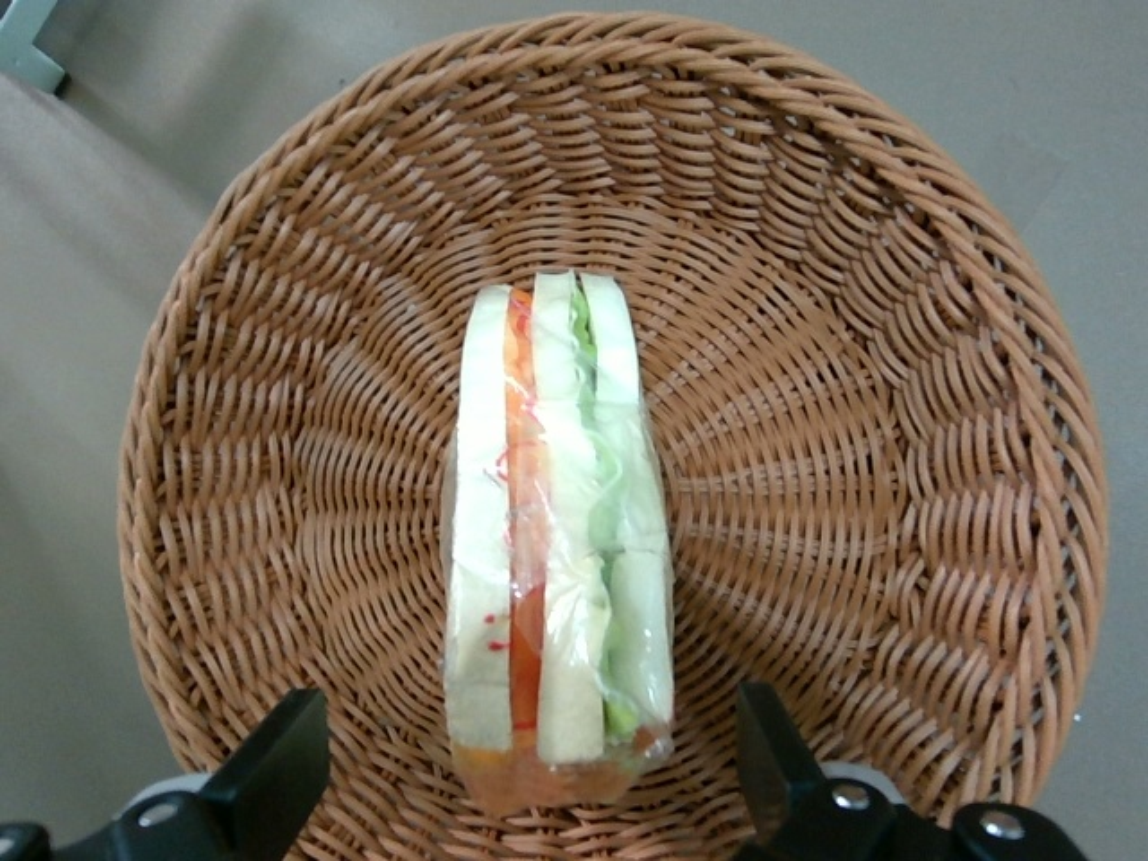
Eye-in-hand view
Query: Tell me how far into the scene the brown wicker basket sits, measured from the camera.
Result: Approx. 22.4 cm
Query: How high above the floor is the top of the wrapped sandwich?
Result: Approx. 12.5 cm
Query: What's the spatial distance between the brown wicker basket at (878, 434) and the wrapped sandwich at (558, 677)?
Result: Approx. 14.3 cm
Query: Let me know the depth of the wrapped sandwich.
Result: Approx. 13.5 cm
